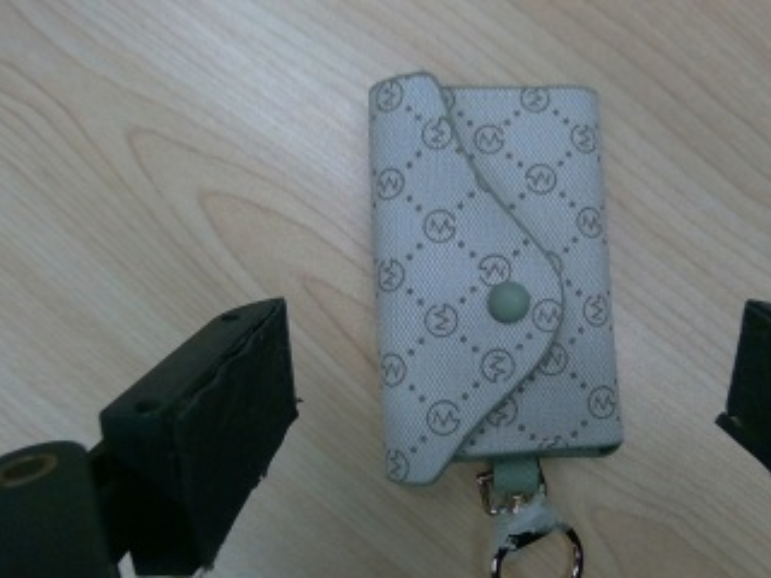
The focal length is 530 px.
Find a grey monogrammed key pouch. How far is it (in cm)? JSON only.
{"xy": [497, 369], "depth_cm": 13.1}
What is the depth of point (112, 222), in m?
0.150
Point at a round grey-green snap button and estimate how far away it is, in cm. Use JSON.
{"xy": [509, 297], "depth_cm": 13.1}
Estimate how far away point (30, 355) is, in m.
0.146
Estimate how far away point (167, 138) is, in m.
0.153
